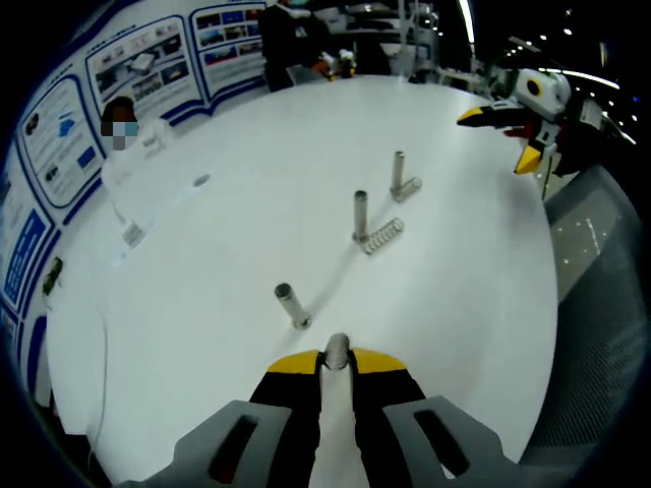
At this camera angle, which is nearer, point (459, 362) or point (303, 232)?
point (459, 362)

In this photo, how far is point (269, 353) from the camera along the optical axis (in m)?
0.160

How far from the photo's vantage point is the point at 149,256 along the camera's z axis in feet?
0.797

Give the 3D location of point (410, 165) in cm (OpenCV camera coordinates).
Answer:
(12.9, -13.5, 31.1)

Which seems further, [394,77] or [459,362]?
[394,77]

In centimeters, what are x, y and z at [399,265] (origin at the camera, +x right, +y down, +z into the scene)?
(6.7, 1.6, 20.1)

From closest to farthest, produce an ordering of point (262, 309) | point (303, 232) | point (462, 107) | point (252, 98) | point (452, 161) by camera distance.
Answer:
1. point (262, 309)
2. point (303, 232)
3. point (452, 161)
4. point (462, 107)
5. point (252, 98)

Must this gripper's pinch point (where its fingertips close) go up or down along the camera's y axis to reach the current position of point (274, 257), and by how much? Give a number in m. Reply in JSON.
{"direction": "up", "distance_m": 0.050}

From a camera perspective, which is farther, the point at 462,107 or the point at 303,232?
the point at 462,107

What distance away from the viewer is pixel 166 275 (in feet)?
0.718

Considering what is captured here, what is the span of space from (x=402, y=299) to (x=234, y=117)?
0.862 m

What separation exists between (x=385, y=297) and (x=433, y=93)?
43.97 inches

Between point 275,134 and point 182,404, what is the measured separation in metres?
0.527

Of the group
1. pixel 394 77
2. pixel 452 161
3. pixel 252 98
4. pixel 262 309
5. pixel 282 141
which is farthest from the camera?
pixel 252 98

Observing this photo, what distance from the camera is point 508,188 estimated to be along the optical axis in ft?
0.879

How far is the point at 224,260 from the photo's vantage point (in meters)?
0.225

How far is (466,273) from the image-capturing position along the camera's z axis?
18.6 cm

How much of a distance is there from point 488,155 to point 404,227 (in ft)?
1.097

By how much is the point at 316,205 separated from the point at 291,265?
3.59 inches

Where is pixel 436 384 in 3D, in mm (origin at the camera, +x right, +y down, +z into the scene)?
(83, 106, 129)

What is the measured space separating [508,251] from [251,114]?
2.754 ft

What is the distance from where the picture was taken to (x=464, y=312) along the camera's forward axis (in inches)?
6.41

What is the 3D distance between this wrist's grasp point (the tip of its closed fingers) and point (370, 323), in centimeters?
6.2

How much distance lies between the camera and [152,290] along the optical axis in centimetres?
20.5

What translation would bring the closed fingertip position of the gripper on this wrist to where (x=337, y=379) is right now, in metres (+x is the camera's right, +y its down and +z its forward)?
(0.002, 0.041, 0.028)

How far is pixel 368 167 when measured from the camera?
31.4 centimetres

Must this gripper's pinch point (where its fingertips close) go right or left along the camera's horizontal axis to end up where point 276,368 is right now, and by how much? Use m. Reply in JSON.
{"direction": "left", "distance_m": 0.027}
